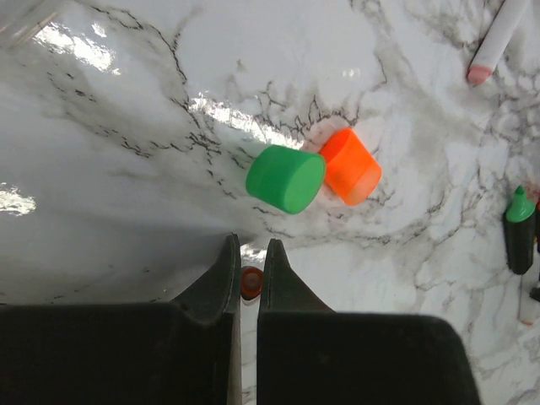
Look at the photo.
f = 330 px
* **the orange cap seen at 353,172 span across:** 2.6 cm
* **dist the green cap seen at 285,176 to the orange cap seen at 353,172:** 4.8 cm
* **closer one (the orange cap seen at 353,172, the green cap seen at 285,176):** The green cap
